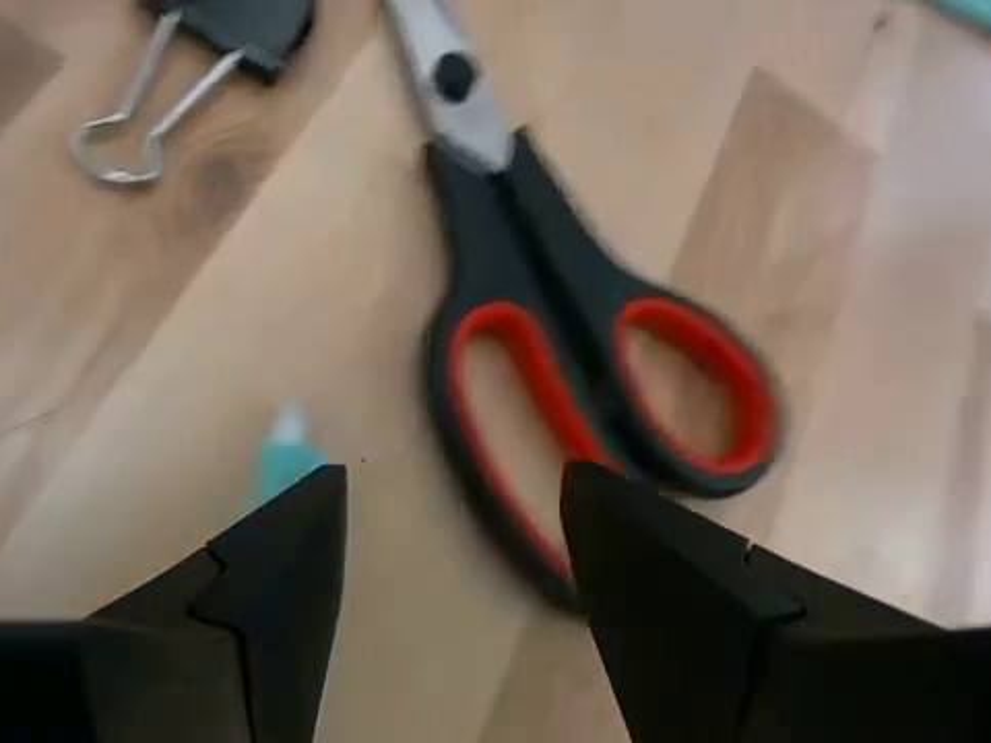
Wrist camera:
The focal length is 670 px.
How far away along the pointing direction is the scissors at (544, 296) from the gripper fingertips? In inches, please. 1.5 in
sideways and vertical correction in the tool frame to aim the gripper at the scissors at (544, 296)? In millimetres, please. right by 19 mm and up by 24 mm
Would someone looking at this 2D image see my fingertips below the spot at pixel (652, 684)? no
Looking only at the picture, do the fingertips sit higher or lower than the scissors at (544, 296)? lower
